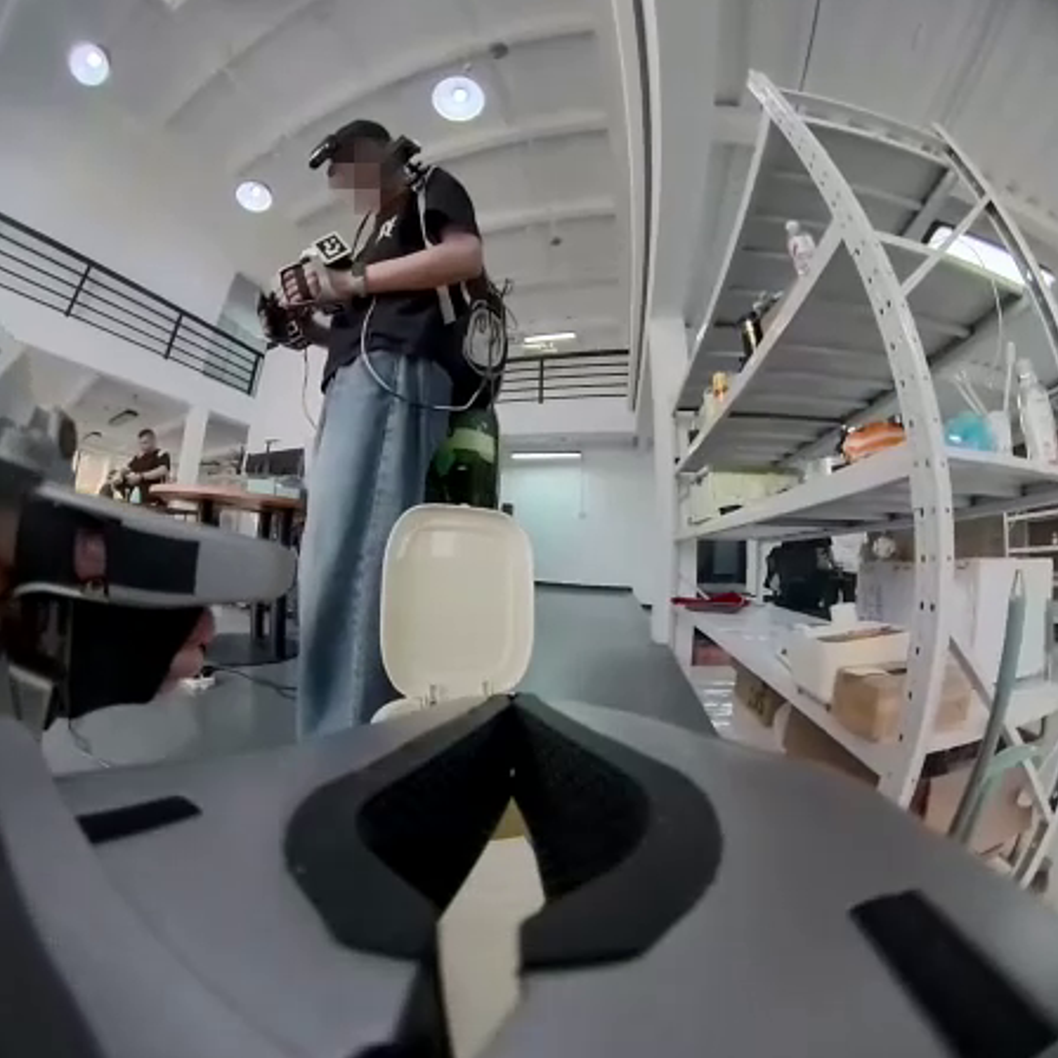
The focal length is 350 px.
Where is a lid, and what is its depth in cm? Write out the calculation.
Position in the image: (456, 603)
Endpoints: (381, 606), (534, 606)
Size in the image = 534 - 381 = 153 px
True size ≈ 18.6 cm
Distance = focal length × true size / size in the image = 350 × 18.6 / 153 = 42.5 cm
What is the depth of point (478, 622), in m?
0.43
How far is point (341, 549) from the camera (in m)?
0.56
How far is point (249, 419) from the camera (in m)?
4.79
